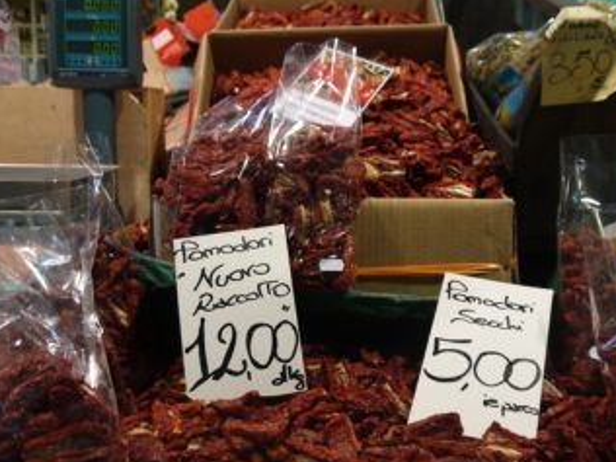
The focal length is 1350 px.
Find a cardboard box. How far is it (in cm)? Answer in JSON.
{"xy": [388, 217], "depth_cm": 148.8}
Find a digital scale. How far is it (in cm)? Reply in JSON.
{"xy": [94, 38], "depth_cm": 155.0}
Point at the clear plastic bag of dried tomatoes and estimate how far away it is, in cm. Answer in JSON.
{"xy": [38, 381], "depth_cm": 114.8}
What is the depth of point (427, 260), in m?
1.502
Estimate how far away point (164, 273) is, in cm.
142.2
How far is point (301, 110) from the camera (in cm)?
152.7
